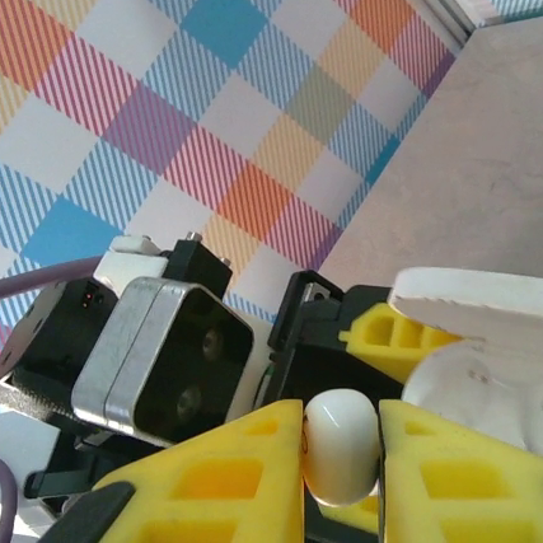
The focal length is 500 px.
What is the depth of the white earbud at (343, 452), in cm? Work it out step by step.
Physical size ≈ 2.0 cm
Opposite edges: (343, 389), (343, 506)
Size in the image = 506 - 389 = 117 px
Depth = focal length * physical size / size in the image = 500 * 2.0 / 117 = 8.5 cm
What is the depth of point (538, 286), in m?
0.104
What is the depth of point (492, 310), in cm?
11.1
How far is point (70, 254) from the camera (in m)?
0.637
